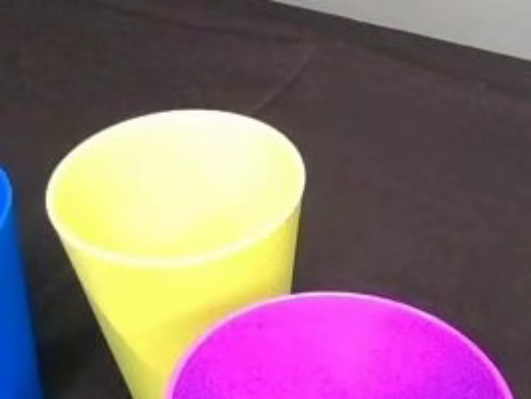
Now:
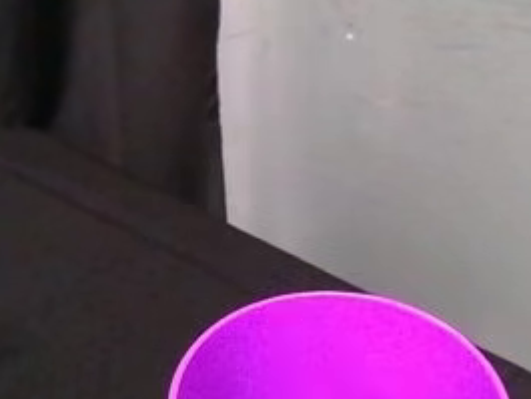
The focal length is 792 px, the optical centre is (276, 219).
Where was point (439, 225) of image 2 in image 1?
out of view
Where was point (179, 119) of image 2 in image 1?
out of view
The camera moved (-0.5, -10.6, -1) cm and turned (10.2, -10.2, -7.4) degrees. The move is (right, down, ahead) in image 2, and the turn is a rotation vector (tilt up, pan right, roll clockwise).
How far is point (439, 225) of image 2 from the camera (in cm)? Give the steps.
Match in image 1: out of view, so can't triangulate
Estimated depth ~ 81.5 cm
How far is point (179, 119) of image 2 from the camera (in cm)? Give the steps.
Match in image 1: out of view, so can't triangulate
Estimated depth ~ 85.0 cm
